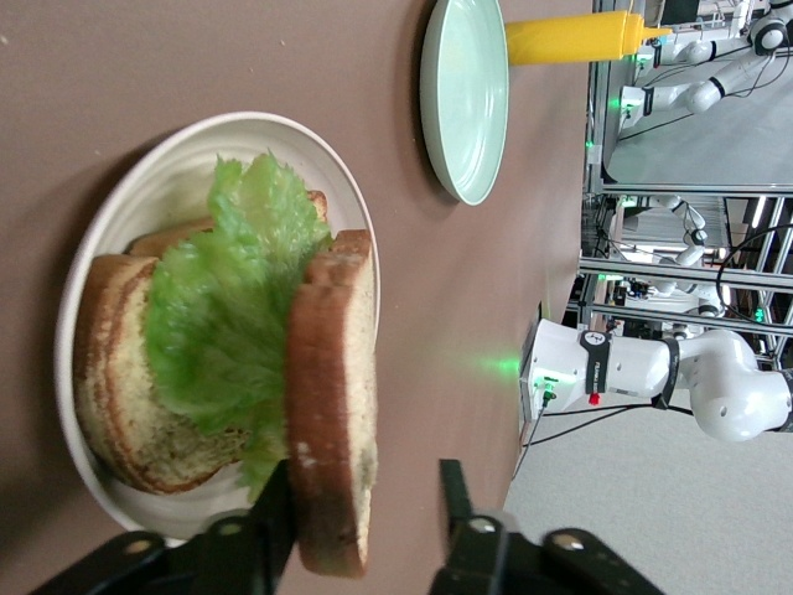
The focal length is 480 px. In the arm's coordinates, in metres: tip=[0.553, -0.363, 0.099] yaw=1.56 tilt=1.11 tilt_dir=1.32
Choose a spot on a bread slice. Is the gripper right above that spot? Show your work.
Bread slice: pixel (153, 446)
Going straight down, the gripper lands at: (369, 484)
Gap right in the picture ~ -0.022 m
Gap up in the picture ~ 0.004 m
Picture right, in the arm's axes = (cos(yaw), sin(yaw)) = (cos(1.56), sin(1.56)) = (0.011, 1.000)
Picture up, in the arm's axes = (-sin(yaw), cos(yaw)) = (-1.000, 0.011)
Move = gap right * picture right + gap up * picture up = -0.022 * (0.011, 1.000) + 0.004 * (-1.000, 0.011) = (-0.004, -0.022) m
Goal = tip + move = (0.553, -0.363) + (-0.004, -0.022) = (0.549, -0.385) m
Length of the move = sqrt((-0.004)**2 + (-0.022)**2) = 0.022 m
Lined up (within 0.02 m)? 0.022 >= 0.02, so no
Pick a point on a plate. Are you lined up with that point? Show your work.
Plate: pixel (164, 191)
Going straight down, the gripper lands at: (369, 484)
Gap right in the picture ~ 0.014 m (as if seen from straight overhead; perspective puts the point's pixel left of the landing spot)
Gap up in the picture ~ 0.095 m
Picture right, in the arm's axes = (cos(yaw), sin(yaw)) = (cos(1.56), sin(1.56)) = (0.011, 1.000)
Picture up, in the arm's axes = (-sin(yaw), cos(yaw)) = (-1.000, 0.011)
Move = gap right * picture right + gap up * picture up = 0.014 * (0.011, 1.000) + 0.095 * (-1.000, 0.011) = (-0.095, 0.015) m
Goal = tip + move = (0.553, -0.363) + (-0.095, 0.015) = (0.458, -0.348) m
Length of the move = sqrt((-0.095)**2 + 0.015**2) = 0.096 m
Lined up (within 0.02 m)? 0.096 >= 0.02, so no
